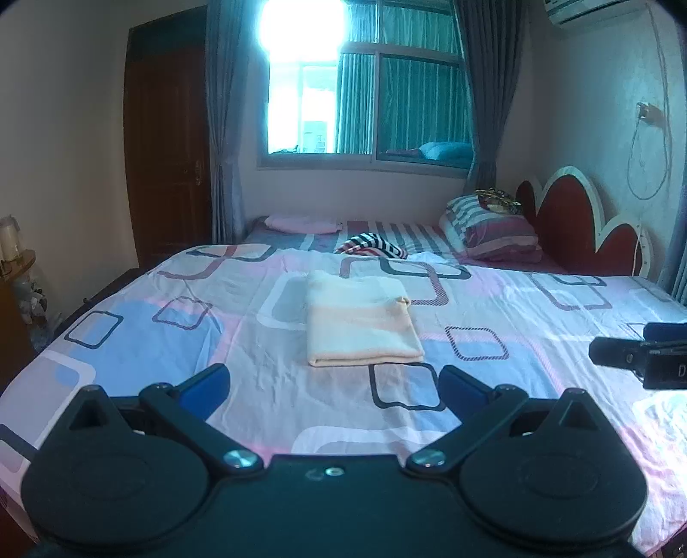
Question: what is distance of the spot at pixel [386, 99] to the camera
I need it in metres. Roughly is fine. Answer in JSON.
Answer: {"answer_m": 2.1}

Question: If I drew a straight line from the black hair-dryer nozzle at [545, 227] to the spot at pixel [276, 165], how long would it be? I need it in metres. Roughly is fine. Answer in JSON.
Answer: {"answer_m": null}

Question: Please report the distance between the lens and the folded pink cloth at [301, 222]. I need it in metres. Roughly is fine. Answer in JSON.
Answer: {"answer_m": 2.1}

Question: What is the distance between the camera and the red headboard? I need it in metres. Roughly is fine. Answer in JSON.
Answer: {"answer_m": 1.5}

Question: Point to a patterned bed sheet. Answer in JSON.
Answer: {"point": [151, 326]}

